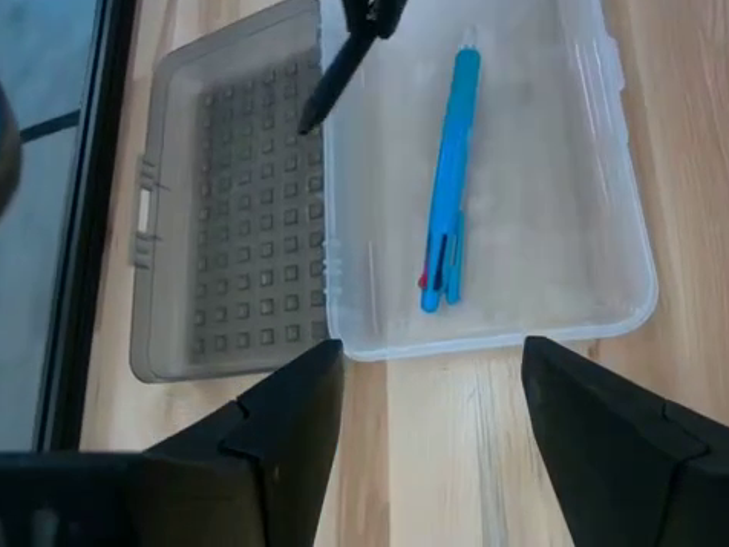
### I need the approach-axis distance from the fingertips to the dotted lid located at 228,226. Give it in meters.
0.20m

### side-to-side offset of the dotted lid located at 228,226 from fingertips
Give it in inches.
left by 4in

